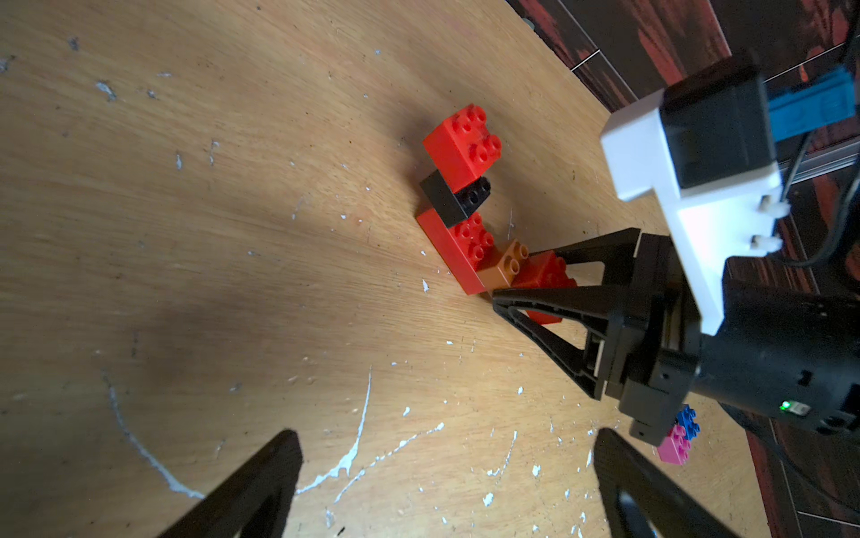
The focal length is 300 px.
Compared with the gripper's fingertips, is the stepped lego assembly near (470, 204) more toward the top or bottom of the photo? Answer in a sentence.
The stepped lego assembly near (470, 204) is nearer the top of the photo than the gripper's fingertips.
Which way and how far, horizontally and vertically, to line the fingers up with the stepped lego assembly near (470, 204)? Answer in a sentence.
You point straight at the stepped lego assembly near (470, 204) after moving 0.019 metres right and 0.040 metres up.
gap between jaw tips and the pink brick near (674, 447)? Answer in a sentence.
The pink brick near (674, 447) sits 0.370 metres from the gripper's fingertips.
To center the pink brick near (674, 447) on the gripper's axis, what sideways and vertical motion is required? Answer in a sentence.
The sideways and vertical offset from the gripper's axis to the pink brick near (674, 447) is 0.256 metres right and 0.220 metres down.
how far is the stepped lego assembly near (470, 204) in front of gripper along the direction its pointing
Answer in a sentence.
The axial distance from the jaws to the stepped lego assembly near (470, 204) is 0.116 metres.
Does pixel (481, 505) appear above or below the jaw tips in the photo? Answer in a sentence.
Pixel (481, 505) appears below the jaw tips in the photo.
